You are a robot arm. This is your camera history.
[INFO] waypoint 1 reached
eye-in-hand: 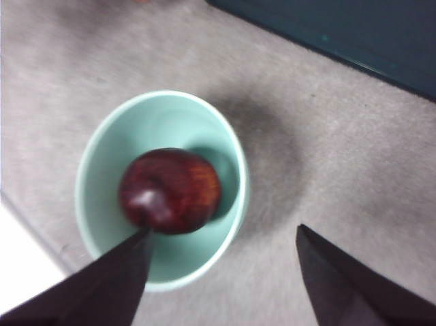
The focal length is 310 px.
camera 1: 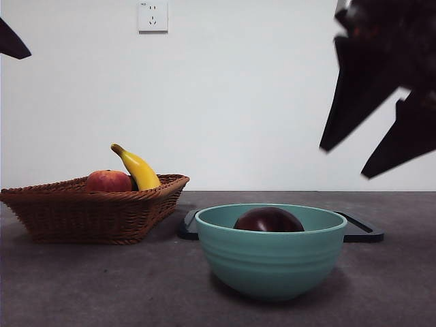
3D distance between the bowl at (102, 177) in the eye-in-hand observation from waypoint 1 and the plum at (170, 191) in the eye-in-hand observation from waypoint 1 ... 5.7 centimetres
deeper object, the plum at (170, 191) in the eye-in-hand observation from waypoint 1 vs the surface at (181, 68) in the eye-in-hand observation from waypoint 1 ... The surface at (181, 68) in the eye-in-hand observation from waypoint 1
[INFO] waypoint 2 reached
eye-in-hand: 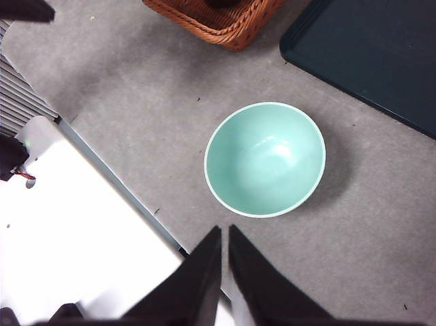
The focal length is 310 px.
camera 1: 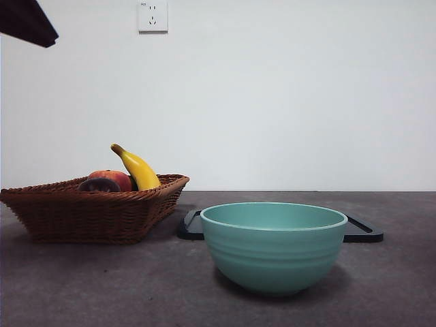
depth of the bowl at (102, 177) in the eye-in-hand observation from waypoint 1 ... 20.9 centimetres
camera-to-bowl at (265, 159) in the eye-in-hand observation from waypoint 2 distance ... 35.3 centimetres
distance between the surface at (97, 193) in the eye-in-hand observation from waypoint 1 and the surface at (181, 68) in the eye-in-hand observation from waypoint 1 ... 12.5 centimetres
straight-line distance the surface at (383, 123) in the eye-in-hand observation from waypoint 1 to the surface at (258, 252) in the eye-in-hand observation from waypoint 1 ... 11.8 centimetres
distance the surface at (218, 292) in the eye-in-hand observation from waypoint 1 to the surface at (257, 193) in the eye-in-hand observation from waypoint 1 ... 7.6 centimetres
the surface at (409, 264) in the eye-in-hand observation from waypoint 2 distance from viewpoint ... 27.6 centimetres
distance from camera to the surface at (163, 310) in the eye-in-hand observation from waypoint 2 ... 6.9 centimetres
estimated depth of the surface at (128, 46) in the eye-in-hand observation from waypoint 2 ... 49.5 centimetres
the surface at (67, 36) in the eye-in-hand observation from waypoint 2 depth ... 55.8 centimetres
